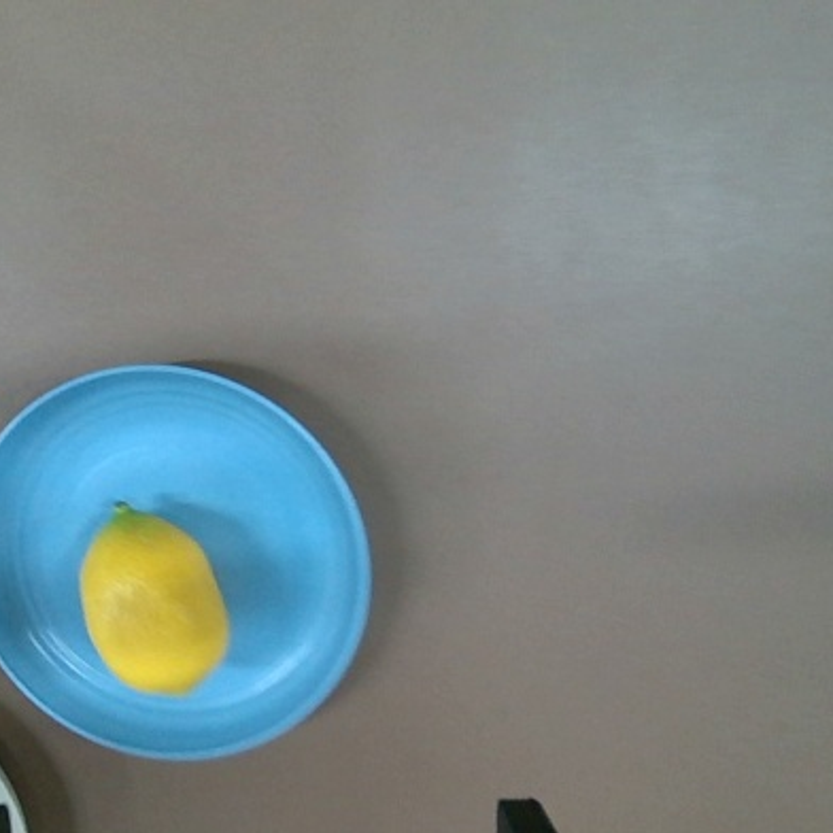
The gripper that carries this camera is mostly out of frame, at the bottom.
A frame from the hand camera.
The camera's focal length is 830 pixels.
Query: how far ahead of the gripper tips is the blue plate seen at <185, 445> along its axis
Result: 0.245 m
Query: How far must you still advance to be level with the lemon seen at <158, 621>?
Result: 0.196 m
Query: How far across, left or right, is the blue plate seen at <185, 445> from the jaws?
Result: left: 0.047 m
